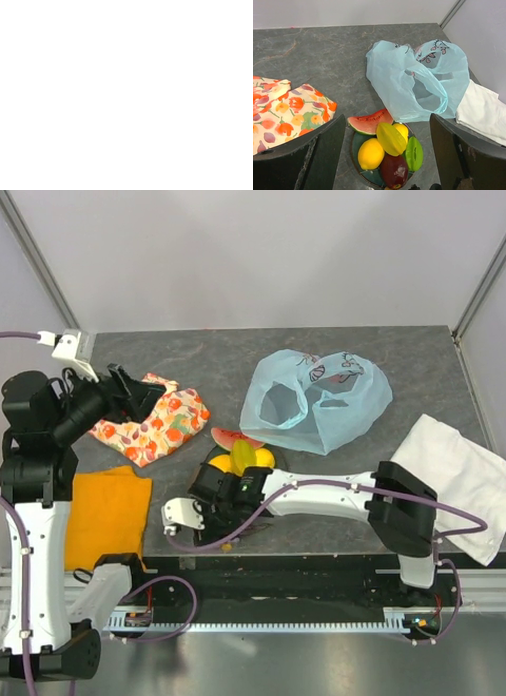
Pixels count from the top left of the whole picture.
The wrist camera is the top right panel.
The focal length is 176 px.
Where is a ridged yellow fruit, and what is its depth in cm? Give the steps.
Location: (391, 138)
Endpoints: (377, 125), (403, 152)
Apparent size = sqrt((403 - 377)^2 + (152 - 125)^2) = 37 px
Actual size: about 9.5 cm
Depth = focal length * actual size / apparent size = 176 * 9.5 / 37 = 45.2 cm
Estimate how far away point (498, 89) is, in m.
0.86
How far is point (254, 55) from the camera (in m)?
0.52
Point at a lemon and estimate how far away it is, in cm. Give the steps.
Location: (371, 154)
Endpoints: (363, 143), (377, 167)
Apparent size = sqrt((377 - 363)^2 + (167 - 143)^2) = 28 px
Actual size: about 7.0 cm
Depth = focal length * actual size / apparent size = 176 * 7.0 / 28 = 44.0 cm
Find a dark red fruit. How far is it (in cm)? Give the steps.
Location: (394, 169)
Endpoints: (379, 170), (408, 173)
Apparent size = sqrt((408 - 379)^2 + (173 - 170)^2) = 29 px
Actual size: about 7.3 cm
Depth = focal length * actual size / apparent size = 176 * 7.3 / 29 = 44.3 cm
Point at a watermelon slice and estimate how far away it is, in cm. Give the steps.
Location: (369, 122)
Endpoints: (368, 115), (374, 135)
Apparent size = sqrt((374 - 368)^2 + (135 - 115)^2) = 21 px
Actual size: about 6.1 cm
Depth = focal length * actual size / apparent size = 176 * 6.1 / 21 = 51.1 cm
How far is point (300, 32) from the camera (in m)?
0.62
